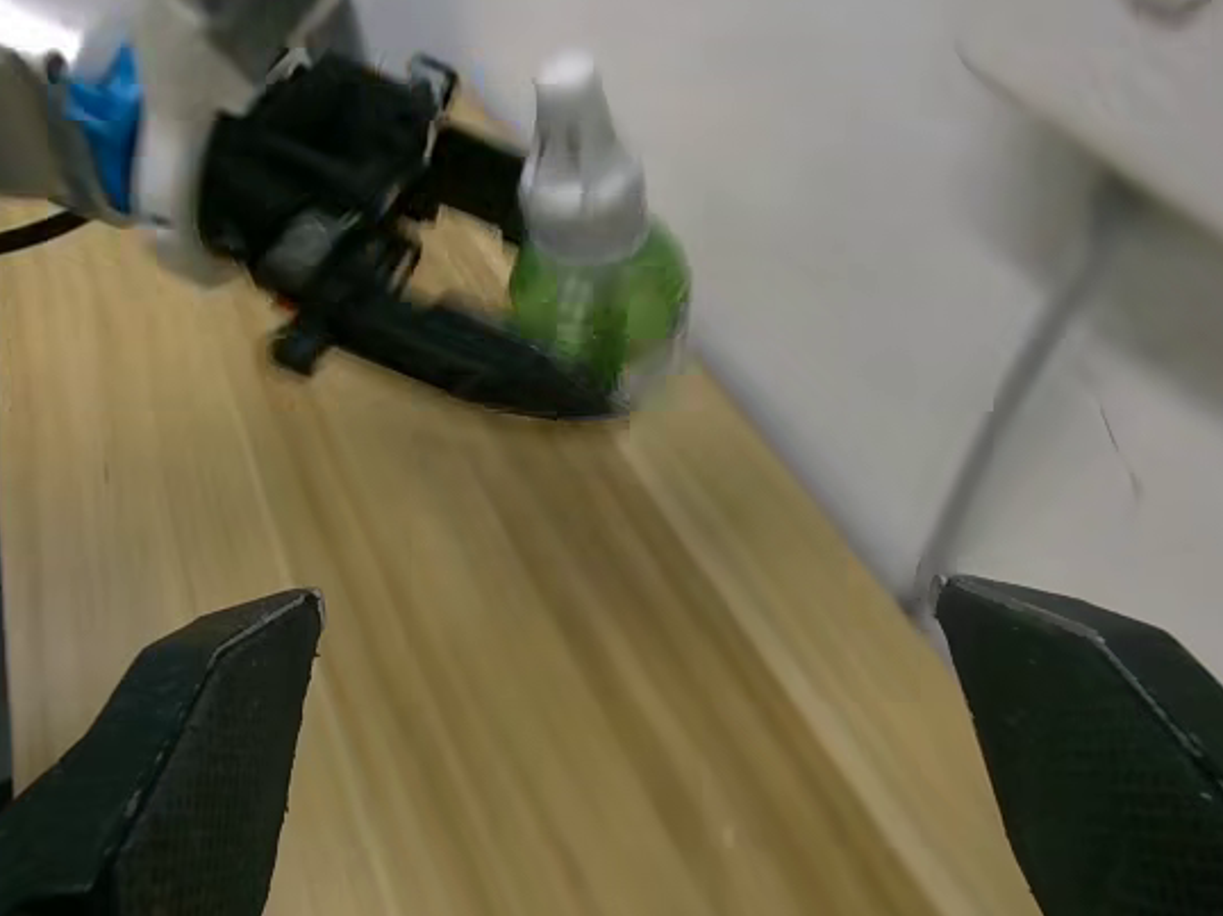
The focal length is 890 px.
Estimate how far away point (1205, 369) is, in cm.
22.8
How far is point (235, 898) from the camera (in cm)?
7.5
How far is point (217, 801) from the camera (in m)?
0.072
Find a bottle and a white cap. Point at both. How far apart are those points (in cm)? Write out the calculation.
Bottle: at (598, 276), depth ≈ 21.1 cm
White cap: at (585, 192), depth ≈ 20.2 cm
Difference across the image ≈ 1.7 cm
Depth difference = 21.1 − 20.2 = 0.9 cm
Total distance = √(difference across the image² + depth difference²) = √(1.7² + 0.9²) = 1.9 cm
